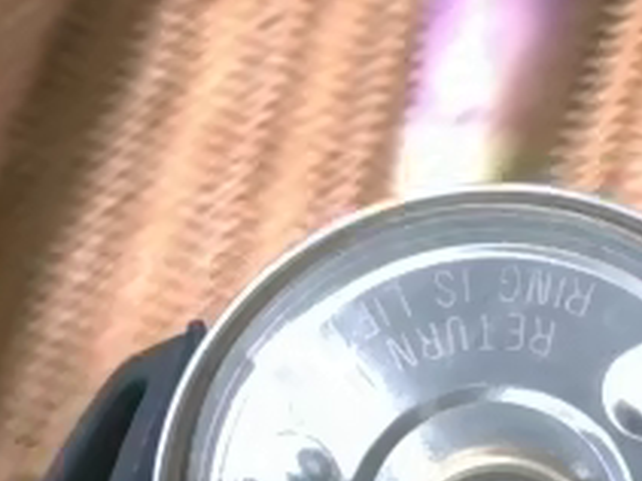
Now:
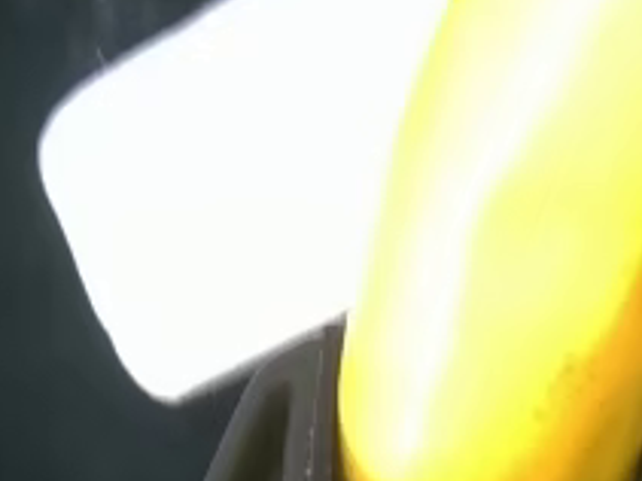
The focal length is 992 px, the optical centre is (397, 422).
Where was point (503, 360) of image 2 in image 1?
out of view
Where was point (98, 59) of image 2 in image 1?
out of view
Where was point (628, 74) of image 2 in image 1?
out of view
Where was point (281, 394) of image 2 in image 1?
on the gripper
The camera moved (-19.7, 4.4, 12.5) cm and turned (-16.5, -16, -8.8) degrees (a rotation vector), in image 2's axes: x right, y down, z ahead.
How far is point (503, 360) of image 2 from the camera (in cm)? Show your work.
Match in image 1: out of view, so can't triangulate
Depth by eye ≈ 9.0 cm
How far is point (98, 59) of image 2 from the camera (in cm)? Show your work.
Match in image 1: out of view, so can't triangulate
Depth by eye ≈ 19.6 cm
